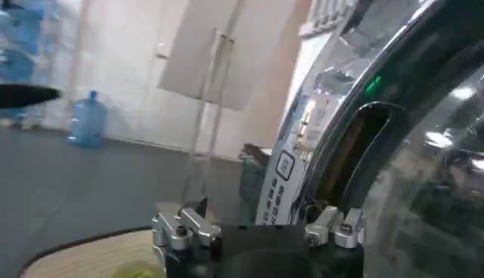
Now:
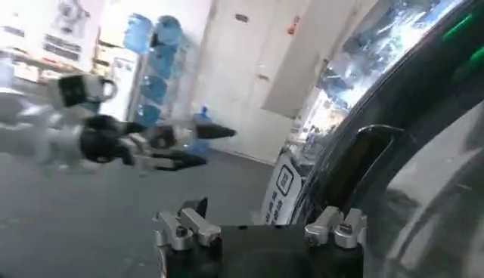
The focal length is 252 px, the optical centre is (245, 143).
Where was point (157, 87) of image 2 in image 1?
[19, 64]
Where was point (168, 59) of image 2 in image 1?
[31, 28]
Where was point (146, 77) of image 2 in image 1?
[0, 51]
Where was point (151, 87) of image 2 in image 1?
[9, 64]
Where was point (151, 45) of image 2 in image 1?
[2, 8]
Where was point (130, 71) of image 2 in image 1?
out of view
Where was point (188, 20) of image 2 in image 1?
out of view
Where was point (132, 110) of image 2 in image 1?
out of view
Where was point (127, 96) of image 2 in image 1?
out of view
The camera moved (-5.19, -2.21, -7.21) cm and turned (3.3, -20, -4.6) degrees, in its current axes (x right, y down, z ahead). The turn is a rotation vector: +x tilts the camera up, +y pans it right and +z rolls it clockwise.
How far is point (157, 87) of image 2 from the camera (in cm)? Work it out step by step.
Match in image 1: (19, 64)
Lens distortion: small
Corrected for the turn = (19, 64) rotated by (-3.3, 20, 4.6) degrees = (150, 82)
Parallax in x = 150 − 157 = -7 px, too small to triangulate
Estimated depth ≈ 250.5 cm
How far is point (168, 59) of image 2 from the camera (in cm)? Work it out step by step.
Match in image 1: (31, 28)
Lens distortion: small
Corrected for the turn = (31, 28) rotated by (-3.3, 20, 4.6) degrees = (161, 54)
Parallax in x = 161 − 168 = -7 px, too small to triangulate
Estimated depth ≈ 252.0 cm
